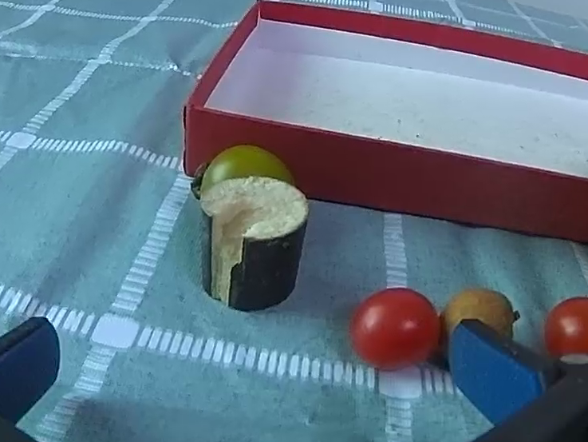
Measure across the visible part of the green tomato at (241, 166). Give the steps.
Actual size ≈ 3.0 cm
Edges: (203, 171), (283, 162)
Size in pixels = √((283 − 203)² + (171 − 162)²) = 81 px
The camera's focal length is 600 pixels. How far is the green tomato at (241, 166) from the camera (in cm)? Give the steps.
Distance from the camera = focal length × actual size ÷ size in pixels = 600 × 3.0 ÷ 81 = 22.2 cm
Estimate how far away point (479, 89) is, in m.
0.38
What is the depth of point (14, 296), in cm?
18.6
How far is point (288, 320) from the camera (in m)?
0.19
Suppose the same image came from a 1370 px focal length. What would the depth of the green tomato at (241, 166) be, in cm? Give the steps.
Distance from the camera = focal length × actual size ÷ size in pixels = 1370 × 3.0 ÷ 81 = 50.7 cm
